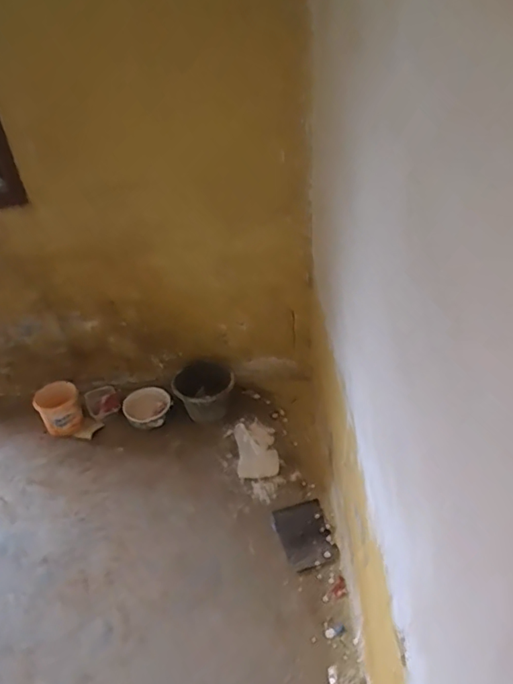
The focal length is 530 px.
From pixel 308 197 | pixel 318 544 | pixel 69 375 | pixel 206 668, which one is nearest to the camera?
pixel 206 668

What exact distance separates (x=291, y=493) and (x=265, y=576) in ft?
1.02

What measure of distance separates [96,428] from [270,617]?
1042 millimetres

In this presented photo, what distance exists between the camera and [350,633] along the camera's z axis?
1462 millimetres

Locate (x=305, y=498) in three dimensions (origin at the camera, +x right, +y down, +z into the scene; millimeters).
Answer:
(172, 545, 1830)

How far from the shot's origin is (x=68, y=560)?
5.631 feet

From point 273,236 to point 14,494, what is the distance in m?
1.38

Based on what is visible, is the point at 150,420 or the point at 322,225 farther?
the point at 150,420

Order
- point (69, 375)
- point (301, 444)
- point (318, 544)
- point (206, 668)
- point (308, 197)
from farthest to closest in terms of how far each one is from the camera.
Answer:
point (69, 375)
point (301, 444)
point (308, 197)
point (318, 544)
point (206, 668)

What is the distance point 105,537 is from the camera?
178.2 centimetres

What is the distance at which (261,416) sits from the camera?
2.17 metres

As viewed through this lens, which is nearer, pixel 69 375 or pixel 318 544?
pixel 318 544

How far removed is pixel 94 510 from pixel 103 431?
381 millimetres

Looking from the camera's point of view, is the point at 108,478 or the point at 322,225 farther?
the point at 108,478

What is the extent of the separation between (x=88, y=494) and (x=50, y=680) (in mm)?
593

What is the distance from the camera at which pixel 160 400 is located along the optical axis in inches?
86.85

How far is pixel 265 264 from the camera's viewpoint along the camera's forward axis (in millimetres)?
2143

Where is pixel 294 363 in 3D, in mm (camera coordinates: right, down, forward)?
(161, 89, 2226)

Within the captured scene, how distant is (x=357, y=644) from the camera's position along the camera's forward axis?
143.1 cm

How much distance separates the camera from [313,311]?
2.17 m

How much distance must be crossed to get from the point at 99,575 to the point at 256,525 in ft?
1.73

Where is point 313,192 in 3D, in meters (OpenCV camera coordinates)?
(0.197, -0.518, 1.823)

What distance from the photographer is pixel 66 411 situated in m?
2.12
